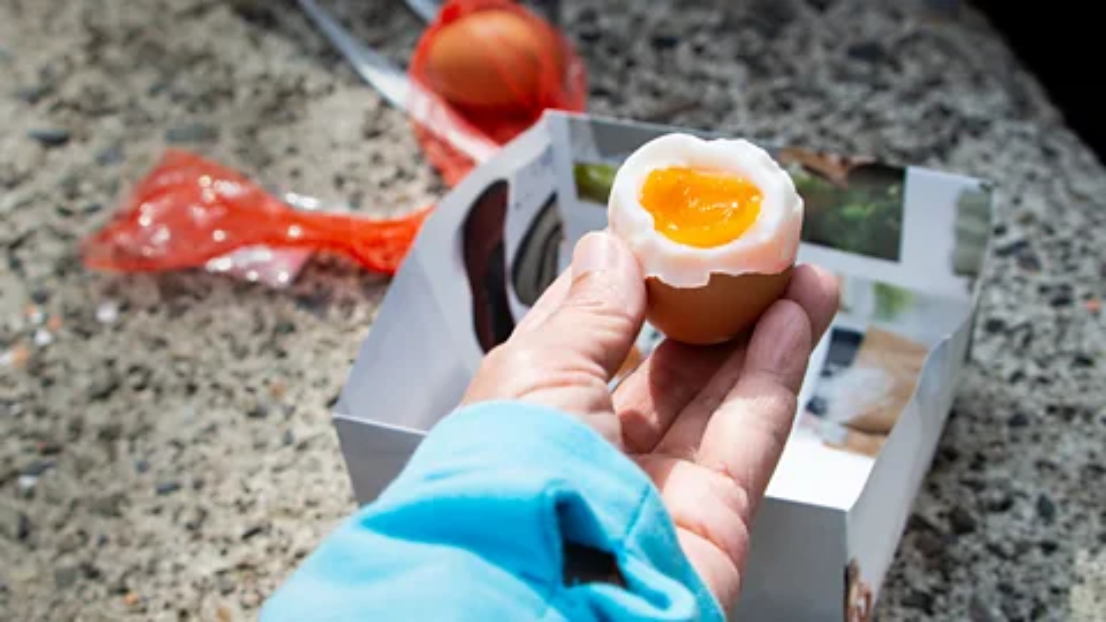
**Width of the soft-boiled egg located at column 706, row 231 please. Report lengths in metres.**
0.041

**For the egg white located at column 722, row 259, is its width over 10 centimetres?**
No

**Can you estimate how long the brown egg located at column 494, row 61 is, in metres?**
0.048

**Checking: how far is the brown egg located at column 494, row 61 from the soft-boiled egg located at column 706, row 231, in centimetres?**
21.2

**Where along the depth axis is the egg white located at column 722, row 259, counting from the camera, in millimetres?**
433

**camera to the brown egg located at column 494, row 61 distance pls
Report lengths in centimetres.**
63.7

